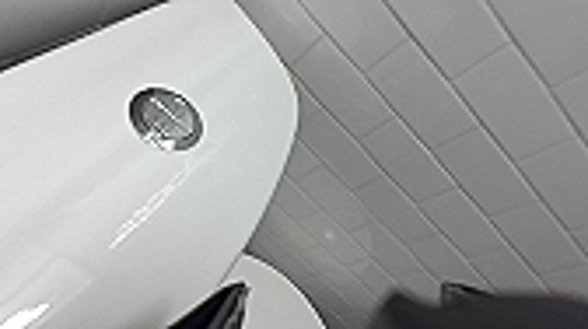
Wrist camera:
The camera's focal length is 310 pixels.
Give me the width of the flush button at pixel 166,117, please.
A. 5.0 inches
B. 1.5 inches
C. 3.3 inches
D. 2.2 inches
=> D
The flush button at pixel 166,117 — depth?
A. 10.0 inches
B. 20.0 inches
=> A
